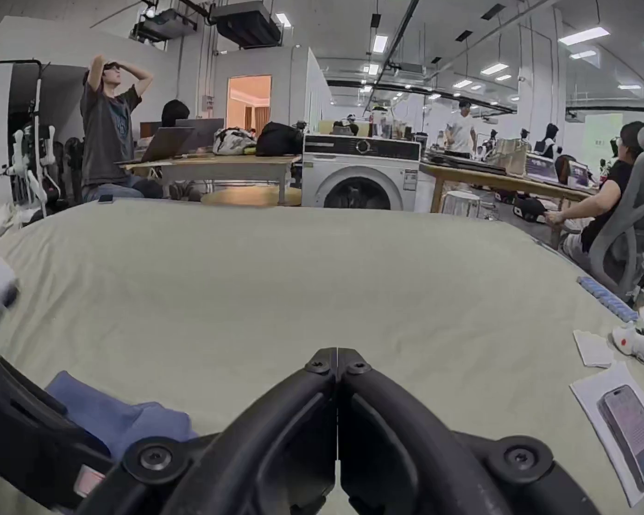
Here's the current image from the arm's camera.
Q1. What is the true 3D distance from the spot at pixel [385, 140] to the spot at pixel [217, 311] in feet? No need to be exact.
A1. 4 ft.

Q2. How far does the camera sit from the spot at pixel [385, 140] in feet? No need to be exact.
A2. 4 ft.

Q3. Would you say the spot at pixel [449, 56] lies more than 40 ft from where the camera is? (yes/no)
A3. No.

